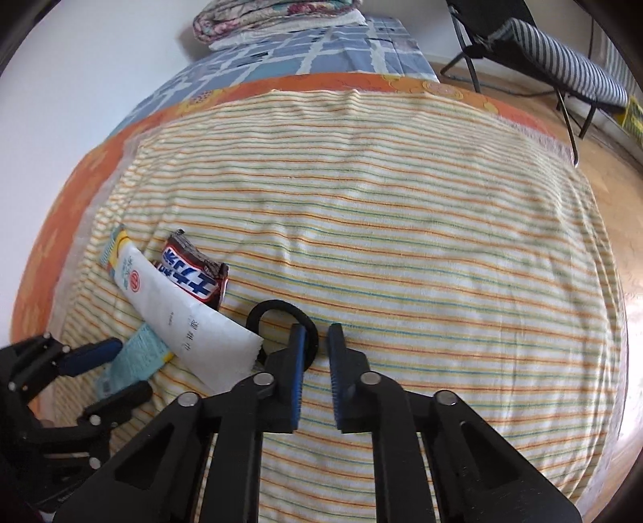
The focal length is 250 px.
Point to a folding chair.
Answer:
(563, 60)

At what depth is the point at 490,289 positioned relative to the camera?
0.387ft

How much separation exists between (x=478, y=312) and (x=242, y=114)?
11.14 inches

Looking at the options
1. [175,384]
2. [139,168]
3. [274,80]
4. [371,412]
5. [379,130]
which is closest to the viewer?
[371,412]

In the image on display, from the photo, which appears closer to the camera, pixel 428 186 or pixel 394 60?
pixel 428 186

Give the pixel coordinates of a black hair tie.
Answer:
(273, 309)

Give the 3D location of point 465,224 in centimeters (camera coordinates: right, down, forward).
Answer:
(9.7, -2.8, 13.7)

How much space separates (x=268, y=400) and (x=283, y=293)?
0.070 m

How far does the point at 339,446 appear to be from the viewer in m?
0.098

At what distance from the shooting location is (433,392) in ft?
0.336

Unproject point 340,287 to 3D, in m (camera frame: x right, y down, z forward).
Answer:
(0.013, 0.011, 0.132)

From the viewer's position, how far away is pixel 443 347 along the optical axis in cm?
11.1

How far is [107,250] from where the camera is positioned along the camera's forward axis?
0.164 meters

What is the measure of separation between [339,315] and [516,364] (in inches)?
4.30

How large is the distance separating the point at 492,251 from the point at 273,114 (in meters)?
0.235

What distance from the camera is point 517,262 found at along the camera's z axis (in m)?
0.121

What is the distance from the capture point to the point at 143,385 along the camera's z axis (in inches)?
4.46

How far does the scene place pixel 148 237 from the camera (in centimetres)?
17.4

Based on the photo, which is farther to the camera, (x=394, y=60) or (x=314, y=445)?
(x=394, y=60)
